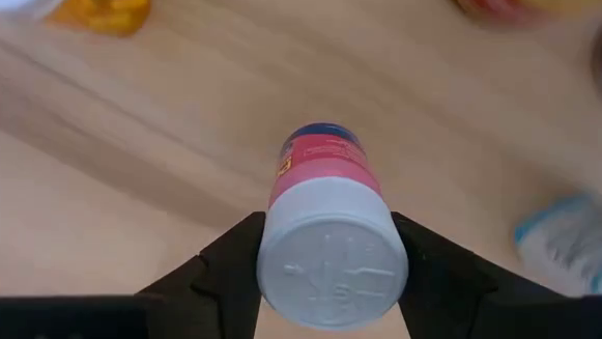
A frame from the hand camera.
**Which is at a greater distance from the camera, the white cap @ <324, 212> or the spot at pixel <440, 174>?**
the spot at pixel <440, 174>

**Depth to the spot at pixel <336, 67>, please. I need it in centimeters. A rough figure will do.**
17 centimeters

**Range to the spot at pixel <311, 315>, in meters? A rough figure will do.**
0.09 meters

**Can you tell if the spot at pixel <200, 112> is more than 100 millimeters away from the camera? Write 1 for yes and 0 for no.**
1

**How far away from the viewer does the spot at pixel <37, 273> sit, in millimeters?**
237 millimeters

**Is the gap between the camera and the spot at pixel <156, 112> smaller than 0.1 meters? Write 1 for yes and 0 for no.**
0

